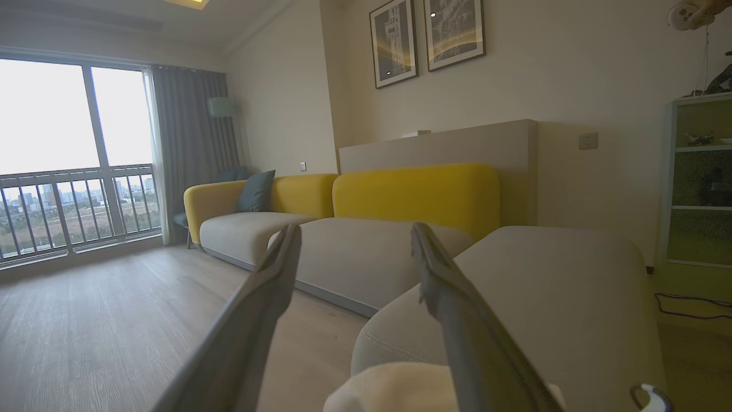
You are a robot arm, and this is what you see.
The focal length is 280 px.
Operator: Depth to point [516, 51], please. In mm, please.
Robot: approx. 1654 mm
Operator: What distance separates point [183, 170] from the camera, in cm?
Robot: approx. 309.1 cm
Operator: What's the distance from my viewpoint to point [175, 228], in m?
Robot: approx. 3.036 m
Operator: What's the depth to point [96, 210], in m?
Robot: approx. 2.796 m
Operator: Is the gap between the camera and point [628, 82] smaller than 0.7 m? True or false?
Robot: false
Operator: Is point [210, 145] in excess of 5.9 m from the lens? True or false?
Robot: false
